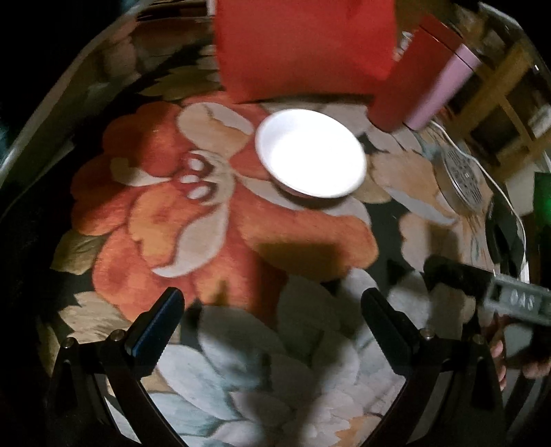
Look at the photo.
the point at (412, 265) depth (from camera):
22.4 cm
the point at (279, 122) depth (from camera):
20.3 cm
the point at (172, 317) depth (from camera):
9.2 cm
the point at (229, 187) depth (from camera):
21.7 cm
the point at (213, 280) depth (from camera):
18.6 cm
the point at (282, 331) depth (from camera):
18.1 cm
